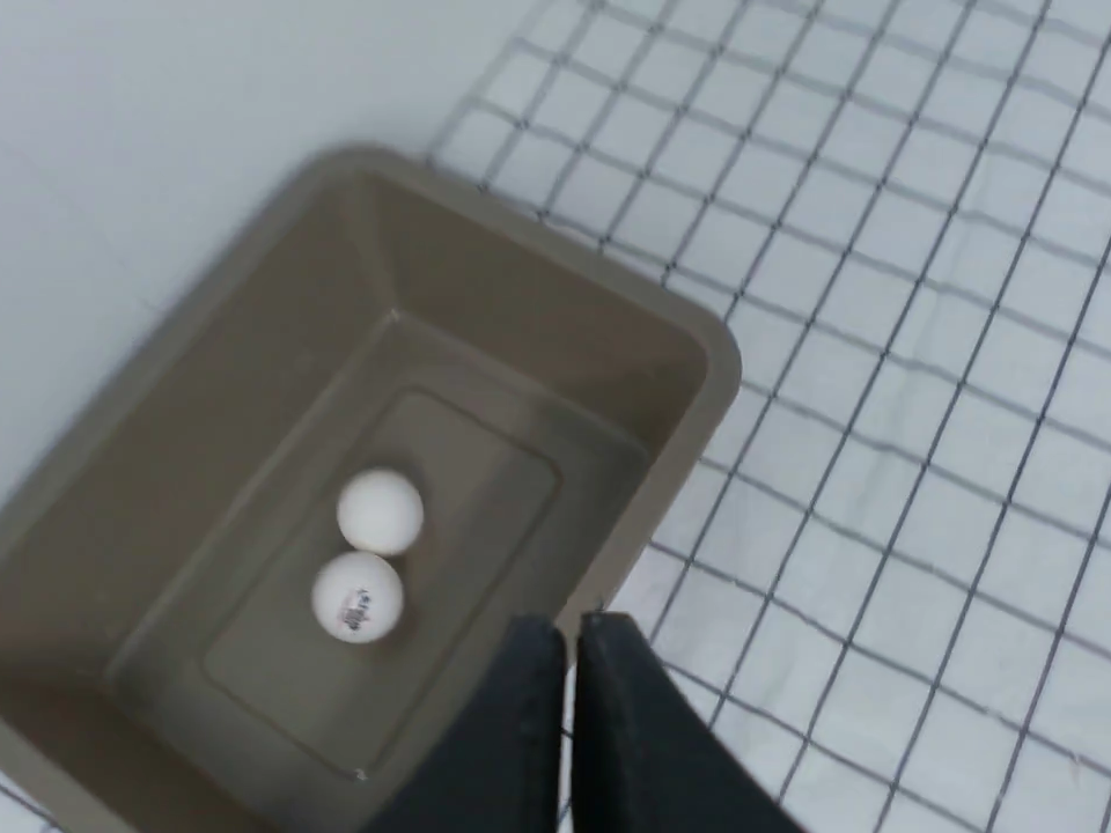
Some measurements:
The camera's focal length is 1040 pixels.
How wide is the plain ball at (382, 513) where the fingers would close on it?
Answer:
~3.8 cm
Give the depth of the plain ball at (382, 513) relative to the camera.
Answer:
~46.8 cm
